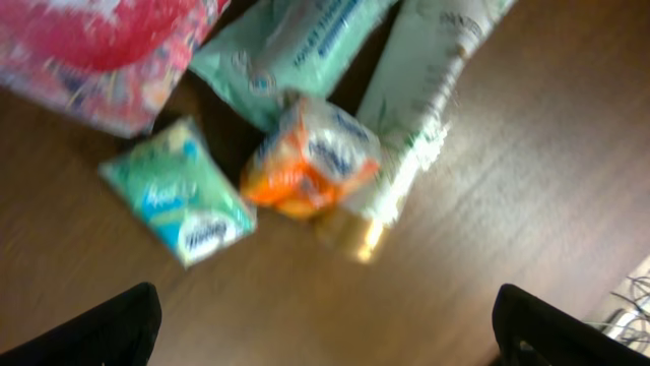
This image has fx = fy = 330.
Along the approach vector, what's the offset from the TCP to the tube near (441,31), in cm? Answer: 12.8 cm
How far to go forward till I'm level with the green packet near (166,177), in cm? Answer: 8.7 cm
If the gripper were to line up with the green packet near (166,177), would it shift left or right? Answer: left
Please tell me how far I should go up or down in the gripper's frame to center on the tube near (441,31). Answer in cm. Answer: up by 7.2 cm
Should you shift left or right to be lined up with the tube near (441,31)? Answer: right
